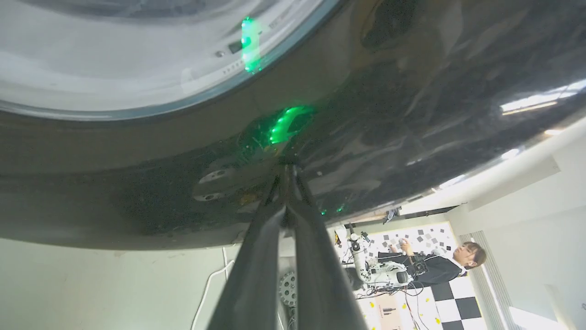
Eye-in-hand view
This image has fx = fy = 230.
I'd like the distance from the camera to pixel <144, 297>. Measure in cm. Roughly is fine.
55 centimetres
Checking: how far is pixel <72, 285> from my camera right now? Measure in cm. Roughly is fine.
41 centimetres
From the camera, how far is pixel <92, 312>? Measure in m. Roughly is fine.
0.43 metres
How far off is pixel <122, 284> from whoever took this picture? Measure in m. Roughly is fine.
0.51 metres
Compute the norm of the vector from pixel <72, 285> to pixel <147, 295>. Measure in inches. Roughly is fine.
8 inches
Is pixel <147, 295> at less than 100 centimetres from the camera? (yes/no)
Yes
